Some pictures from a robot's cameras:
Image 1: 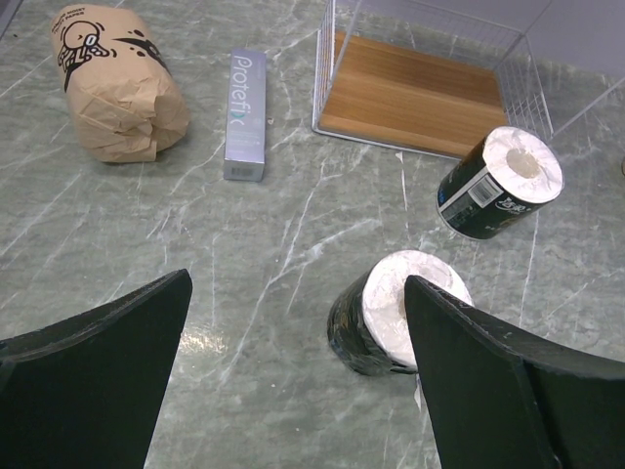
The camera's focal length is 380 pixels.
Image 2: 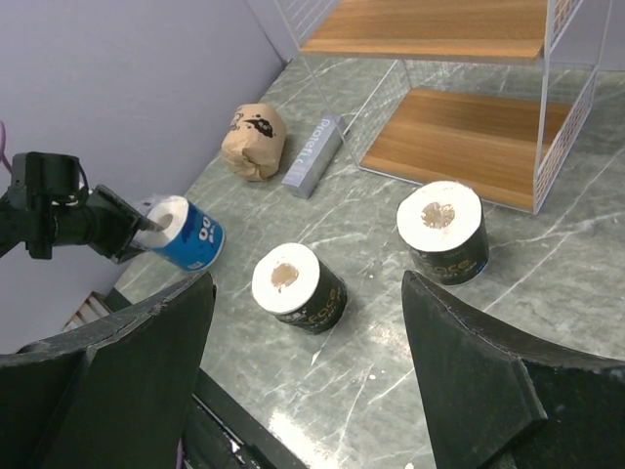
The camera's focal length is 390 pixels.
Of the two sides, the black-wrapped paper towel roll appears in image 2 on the right.
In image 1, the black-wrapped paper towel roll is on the right.
